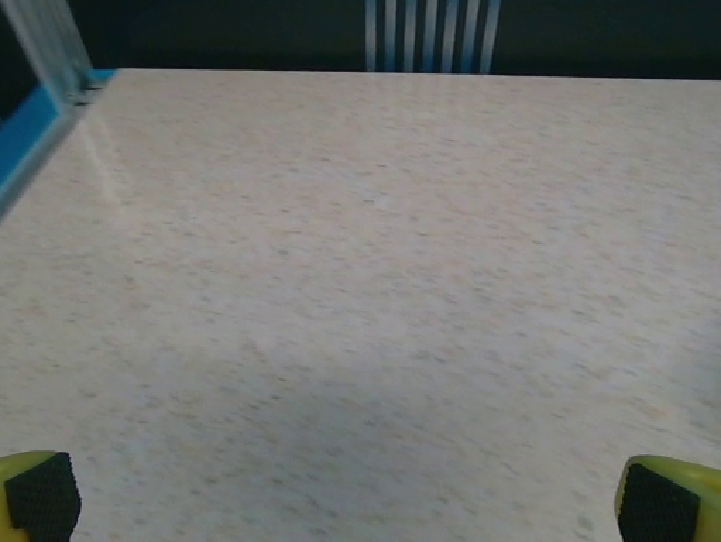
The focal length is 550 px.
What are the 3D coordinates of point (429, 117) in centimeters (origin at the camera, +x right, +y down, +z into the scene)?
(5.9, -13.2, 47.8)

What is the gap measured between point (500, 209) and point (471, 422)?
17.0 cm

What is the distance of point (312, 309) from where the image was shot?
338 mm

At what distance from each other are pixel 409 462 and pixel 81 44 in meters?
0.538

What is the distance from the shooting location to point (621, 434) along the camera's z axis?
281mm

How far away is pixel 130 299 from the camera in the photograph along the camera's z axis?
346mm

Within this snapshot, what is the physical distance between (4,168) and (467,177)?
0.393 m

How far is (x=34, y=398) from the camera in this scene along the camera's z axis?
298mm

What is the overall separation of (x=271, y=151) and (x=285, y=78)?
11.8 cm

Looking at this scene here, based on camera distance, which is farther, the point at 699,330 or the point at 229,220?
the point at 229,220

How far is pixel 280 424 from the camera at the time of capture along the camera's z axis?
0.941ft

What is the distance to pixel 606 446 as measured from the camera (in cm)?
27.7

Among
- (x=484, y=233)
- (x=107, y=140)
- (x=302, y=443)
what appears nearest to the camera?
(x=302, y=443)

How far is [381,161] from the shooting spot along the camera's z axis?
1.436 ft

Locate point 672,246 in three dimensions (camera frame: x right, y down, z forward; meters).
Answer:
(0.205, -0.016, 0.369)

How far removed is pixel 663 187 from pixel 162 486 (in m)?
0.389

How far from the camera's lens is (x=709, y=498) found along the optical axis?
7.4 centimetres

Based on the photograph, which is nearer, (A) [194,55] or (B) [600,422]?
(B) [600,422]

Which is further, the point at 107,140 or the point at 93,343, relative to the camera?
the point at 107,140

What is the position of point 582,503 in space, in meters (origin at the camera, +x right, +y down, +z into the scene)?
(0.103, 0.109, 0.258)

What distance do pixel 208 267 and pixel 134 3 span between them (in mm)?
326

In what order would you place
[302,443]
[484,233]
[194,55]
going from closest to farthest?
[302,443] < [484,233] < [194,55]

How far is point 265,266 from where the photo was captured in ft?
1.194
